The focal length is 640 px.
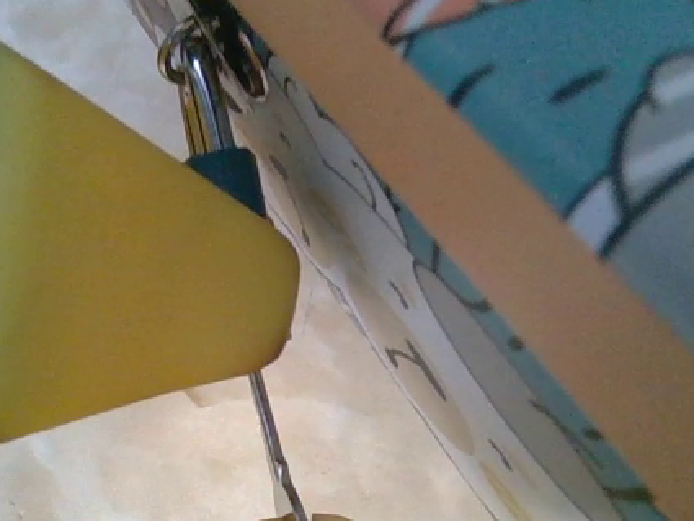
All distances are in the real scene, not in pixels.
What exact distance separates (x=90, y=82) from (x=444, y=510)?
0.149 metres

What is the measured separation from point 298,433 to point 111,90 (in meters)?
0.112

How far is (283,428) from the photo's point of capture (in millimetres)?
129

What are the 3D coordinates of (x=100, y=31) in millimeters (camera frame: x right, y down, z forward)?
(-73, -68, 190)

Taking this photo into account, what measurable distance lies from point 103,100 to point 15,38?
0.160ft

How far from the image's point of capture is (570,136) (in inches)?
1.36

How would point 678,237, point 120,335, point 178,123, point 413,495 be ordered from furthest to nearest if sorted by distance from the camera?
point 178,123, point 413,495, point 120,335, point 678,237

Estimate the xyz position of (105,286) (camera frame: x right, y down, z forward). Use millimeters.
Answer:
(-21, 2, 56)

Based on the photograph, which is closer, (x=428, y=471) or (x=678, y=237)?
(x=678, y=237)

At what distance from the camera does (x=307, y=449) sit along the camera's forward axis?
0.126m

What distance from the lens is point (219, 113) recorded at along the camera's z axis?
7.9cm

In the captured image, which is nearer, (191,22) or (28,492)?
(191,22)

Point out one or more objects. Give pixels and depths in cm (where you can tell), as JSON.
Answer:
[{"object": "slim silvery key", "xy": [270, 436]}, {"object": "padlock", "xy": [229, 172], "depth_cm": 7.7}]

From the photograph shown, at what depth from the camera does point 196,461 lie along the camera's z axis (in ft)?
0.426

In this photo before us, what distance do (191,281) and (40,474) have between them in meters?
0.102

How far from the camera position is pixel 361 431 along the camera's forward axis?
12.5cm

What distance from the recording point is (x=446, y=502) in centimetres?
11.6

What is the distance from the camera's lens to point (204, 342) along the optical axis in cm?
6.5
